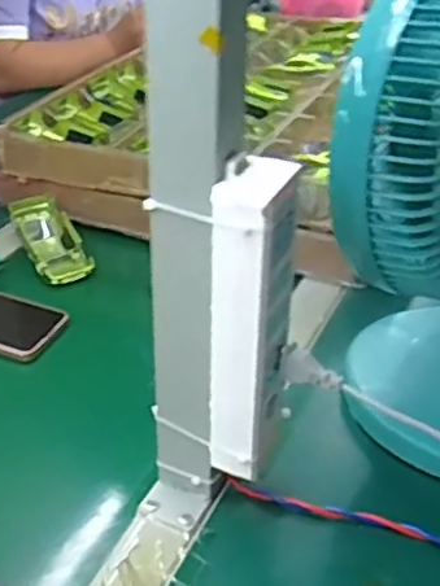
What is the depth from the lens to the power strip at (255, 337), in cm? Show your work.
Edges: (257, 156), (234, 476)
True size parallel to the image plane: about 18.7 cm
Size in pixels = sqrt((257 - 234)^2 + (476 - 156)^2) = 321 px
Focal length: about 770 px
Distance from the camera = focal length * true size / size in pixels = 770 * 18.7 / 321 = 44.9 cm
